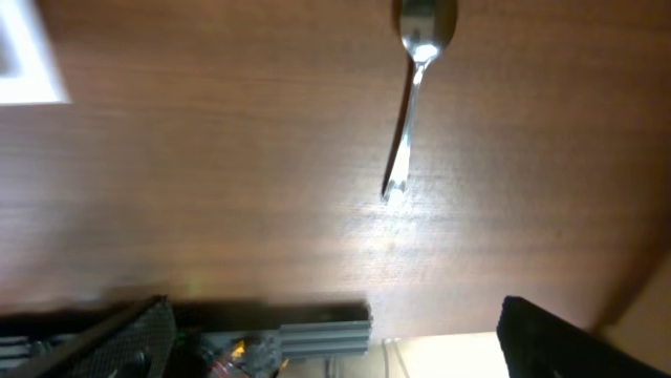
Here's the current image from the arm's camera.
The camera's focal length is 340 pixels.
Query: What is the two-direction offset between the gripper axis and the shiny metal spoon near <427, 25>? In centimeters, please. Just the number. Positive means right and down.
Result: 6.5, -7.6
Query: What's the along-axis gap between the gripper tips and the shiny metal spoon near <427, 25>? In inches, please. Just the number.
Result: 7.5
